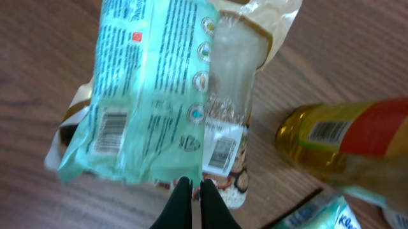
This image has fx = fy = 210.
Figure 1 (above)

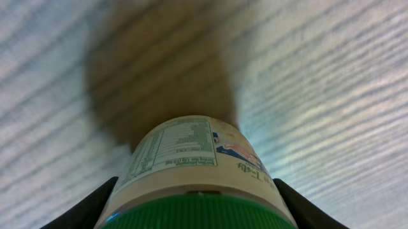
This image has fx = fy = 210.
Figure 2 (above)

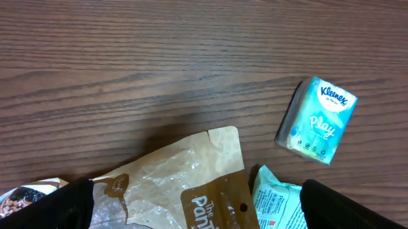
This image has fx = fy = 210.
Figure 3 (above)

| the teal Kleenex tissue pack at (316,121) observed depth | 8 inches |
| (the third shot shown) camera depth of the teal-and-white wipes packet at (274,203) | 8 inches |
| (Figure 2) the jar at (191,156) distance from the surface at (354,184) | 6 inches |
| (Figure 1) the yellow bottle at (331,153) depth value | 5 inches |
